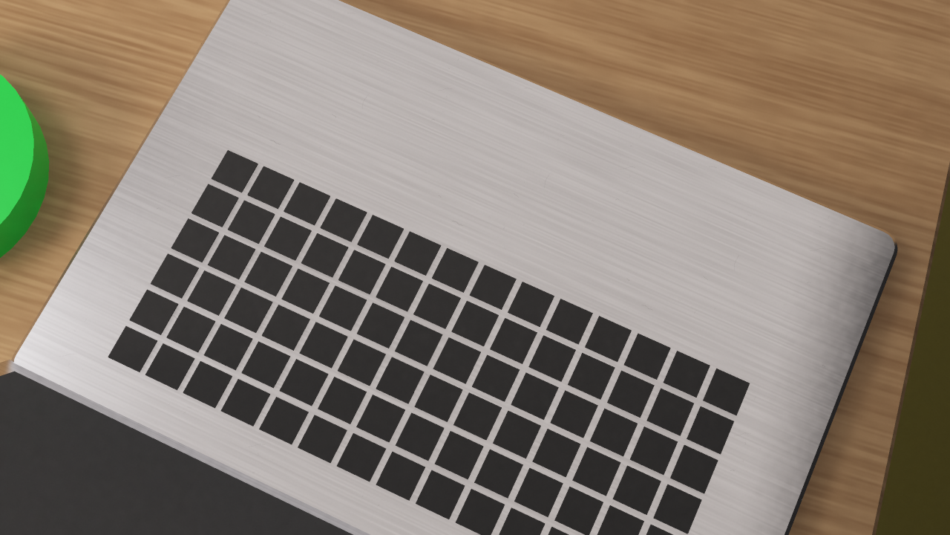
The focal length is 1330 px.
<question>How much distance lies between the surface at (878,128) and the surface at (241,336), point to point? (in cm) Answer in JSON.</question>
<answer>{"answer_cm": 32.0}</answer>
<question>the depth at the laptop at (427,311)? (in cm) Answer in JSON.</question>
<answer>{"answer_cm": 59.8}</answer>
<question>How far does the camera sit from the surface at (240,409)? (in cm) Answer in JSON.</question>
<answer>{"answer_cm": 58.2}</answer>
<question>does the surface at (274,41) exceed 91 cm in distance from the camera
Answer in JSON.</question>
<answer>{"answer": false}</answer>
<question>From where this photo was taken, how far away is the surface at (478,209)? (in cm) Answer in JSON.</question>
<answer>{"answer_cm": 61.5}</answer>
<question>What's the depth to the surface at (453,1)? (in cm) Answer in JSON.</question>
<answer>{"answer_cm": 66.4}</answer>
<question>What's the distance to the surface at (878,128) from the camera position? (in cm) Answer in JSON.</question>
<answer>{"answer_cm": 64.4}</answer>
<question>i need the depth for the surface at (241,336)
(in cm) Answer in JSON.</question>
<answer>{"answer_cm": 59.3}</answer>
